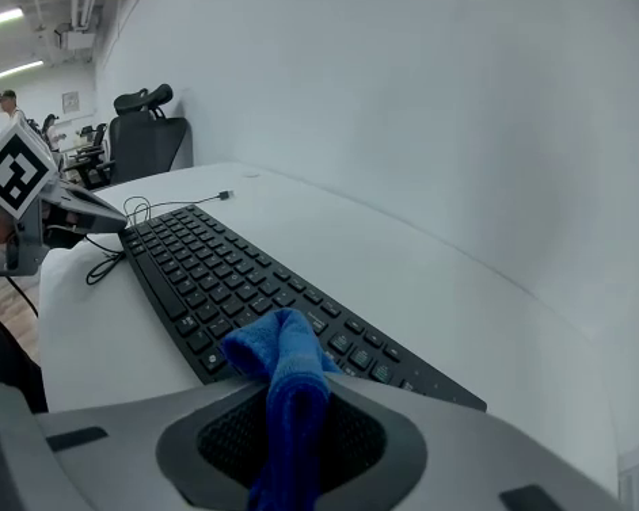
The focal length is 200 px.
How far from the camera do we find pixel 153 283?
0.510 ft

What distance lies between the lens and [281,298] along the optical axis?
174 millimetres

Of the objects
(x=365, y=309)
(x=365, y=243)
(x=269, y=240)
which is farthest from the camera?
(x=365, y=243)

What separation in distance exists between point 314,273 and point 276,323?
13.5cm

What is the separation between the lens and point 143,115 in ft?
2.301

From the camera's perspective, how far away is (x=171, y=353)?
125 mm

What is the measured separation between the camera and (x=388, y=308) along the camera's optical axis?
0.728 feet

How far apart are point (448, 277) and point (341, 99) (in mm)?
436

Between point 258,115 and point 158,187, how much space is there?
372mm

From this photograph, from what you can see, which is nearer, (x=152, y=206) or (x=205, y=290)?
(x=205, y=290)

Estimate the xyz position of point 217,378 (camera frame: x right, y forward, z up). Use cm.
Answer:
(-6.5, 11.0, -8.0)

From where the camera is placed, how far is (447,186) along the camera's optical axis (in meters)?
0.370

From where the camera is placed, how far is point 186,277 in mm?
171

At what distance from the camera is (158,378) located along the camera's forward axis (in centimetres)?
10.7

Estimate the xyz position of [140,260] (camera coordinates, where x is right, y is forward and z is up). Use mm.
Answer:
(-192, 174, -3)

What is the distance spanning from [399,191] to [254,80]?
1.798 ft

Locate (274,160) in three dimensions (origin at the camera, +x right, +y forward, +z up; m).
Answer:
(-0.134, 0.595, 0.295)

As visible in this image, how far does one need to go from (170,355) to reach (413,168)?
48.5 centimetres

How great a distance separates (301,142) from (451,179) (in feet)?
1.235

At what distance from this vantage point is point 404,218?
1.459 ft

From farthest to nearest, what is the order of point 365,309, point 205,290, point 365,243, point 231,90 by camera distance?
1. point 231,90
2. point 365,243
3. point 365,309
4. point 205,290

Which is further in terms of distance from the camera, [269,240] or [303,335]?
[269,240]

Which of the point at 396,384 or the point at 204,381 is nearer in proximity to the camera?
the point at 204,381
